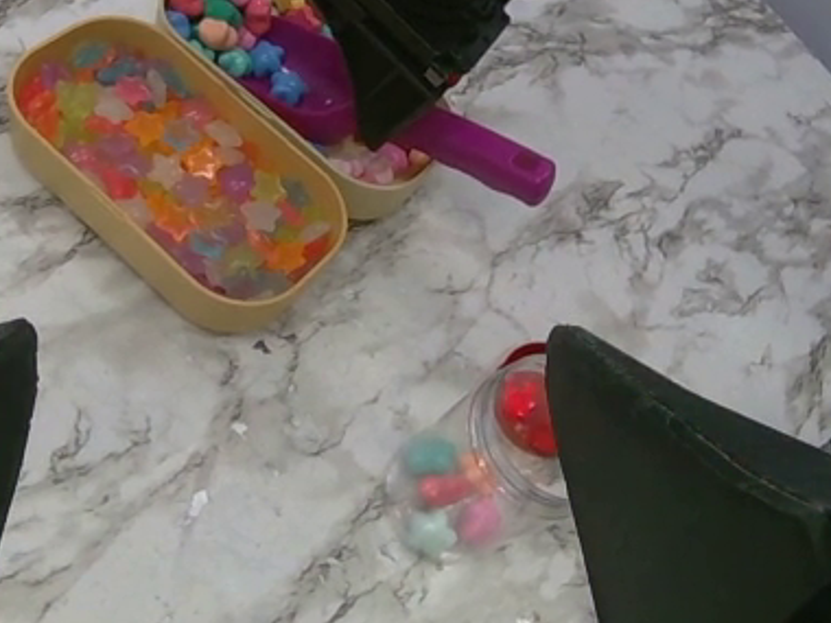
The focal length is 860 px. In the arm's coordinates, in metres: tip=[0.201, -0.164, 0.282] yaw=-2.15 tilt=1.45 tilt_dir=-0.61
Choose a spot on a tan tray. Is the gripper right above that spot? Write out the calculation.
Tan tray: at (221, 313)
Going straight down, the gripper lands at: (132, 607)
Offset right in the image ≈ 0.024 m
Offset up in the image ≈ 0.131 m
Image right, in the arm's axes = (cos(yaw), sin(yaw)) = (cos(-2.15), sin(-2.15)) = (-0.547, -0.837)
Image up, in the arm's axes = (-sin(yaw), cos(yaw)) = (0.837, -0.547)
Move = offset right × image right + offset up × image up = 0.024 × (-0.547, -0.837) + 0.131 × (0.837, -0.547) = (0.097, -0.092) m
New position = tip + move = (0.201, -0.164) + (0.097, -0.092) = (0.298, -0.256) m
Length of the move = √(0.097² + (-0.092)²) = 0.134 m
Lined up (within 0.02 m)? 0.134 ≥ 0.02, so no
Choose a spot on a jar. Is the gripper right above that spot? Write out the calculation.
Jar: at (475, 482)
Going straight down, the gripper lands at: (132, 607)
Offset right in the image ≈ 0.159 m
Offset up in the image ≈ 0.064 m
Image right, in the arm's axes = (cos(yaw), sin(yaw)) = (cos(-2.15), sin(-2.15)) = (-0.547, -0.837)
Image up, in the arm's axes = (-sin(yaw), cos(yaw)) = (0.837, -0.547)
Move = offset right × image right + offset up × image up = 0.159 × (-0.547, -0.837) + 0.064 × (0.837, -0.547) = (-0.033, -0.168) m
New position = tip + move = (0.201, -0.164) + (-0.033, -0.168) = (0.168, -0.332) m
Length of the move = √((-0.033)² + (-0.168)²) = 0.171 m
Lined up (within 0.02 m)? 0.171 ≥ 0.02, so no
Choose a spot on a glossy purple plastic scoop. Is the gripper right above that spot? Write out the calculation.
Glossy purple plastic scoop: at (460, 143)
Going straight down, the gripper lands at: (132, 607)
Offset right in the image ≈ 0.134 m
Offset up in the image ≈ 0.219 m
Image right, in the arm's axes = (cos(yaw), sin(yaw)) = (cos(-2.15), sin(-2.15)) = (-0.547, -0.837)
Image up, in the arm's axes = (-sin(yaw), cos(yaw)) = (0.837, -0.547)
Move = offset right × image right + offset up × image up = 0.134 × (-0.547, -0.837) + 0.219 × (0.837, -0.547) = (0.110, -0.232) m
New position = tip + move = (0.201, -0.164) + (0.110, -0.232) = (0.311, -0.396) m
Length of the move = √(0.110² + (-0.232)²) = 0.257 m
Lined up (within 0.02 m)? 0.257 ≥ 0.02, so no
